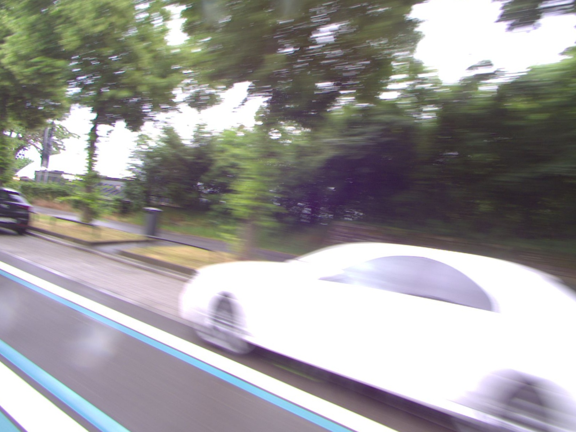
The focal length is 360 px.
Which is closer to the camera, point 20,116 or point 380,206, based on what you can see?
point 380,206

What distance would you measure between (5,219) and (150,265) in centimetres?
510

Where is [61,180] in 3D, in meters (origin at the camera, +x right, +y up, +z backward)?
(-15.92, 2.36, -25.82)

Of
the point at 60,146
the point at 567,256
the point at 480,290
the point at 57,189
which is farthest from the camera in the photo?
the point at 60,146

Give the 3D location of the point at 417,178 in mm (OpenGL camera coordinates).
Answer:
(4476, 1264, -12163)

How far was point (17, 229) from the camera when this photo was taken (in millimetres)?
11942

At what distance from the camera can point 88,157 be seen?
13.0 meters

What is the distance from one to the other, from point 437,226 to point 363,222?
132 inches

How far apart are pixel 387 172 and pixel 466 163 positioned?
9.34ft

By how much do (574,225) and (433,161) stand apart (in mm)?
4978

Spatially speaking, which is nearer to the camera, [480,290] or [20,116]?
[480,290]

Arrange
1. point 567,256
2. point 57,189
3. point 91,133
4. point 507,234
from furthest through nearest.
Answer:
point 57,189 → point 91,133 → point 507,234 → point 567,256

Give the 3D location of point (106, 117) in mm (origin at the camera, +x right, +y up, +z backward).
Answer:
(-7022, 3661, -14147)

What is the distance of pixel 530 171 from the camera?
32.4 ft

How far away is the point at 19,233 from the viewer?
474 inches

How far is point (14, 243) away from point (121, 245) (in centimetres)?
263

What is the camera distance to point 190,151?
720 inches

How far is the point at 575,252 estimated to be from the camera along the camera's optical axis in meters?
9.34

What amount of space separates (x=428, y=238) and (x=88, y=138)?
12.4 metres

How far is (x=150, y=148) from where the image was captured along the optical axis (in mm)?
19271

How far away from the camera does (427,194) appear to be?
13972 millimetres

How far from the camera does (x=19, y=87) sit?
17282 mm

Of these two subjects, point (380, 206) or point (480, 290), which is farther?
point (380, 206)
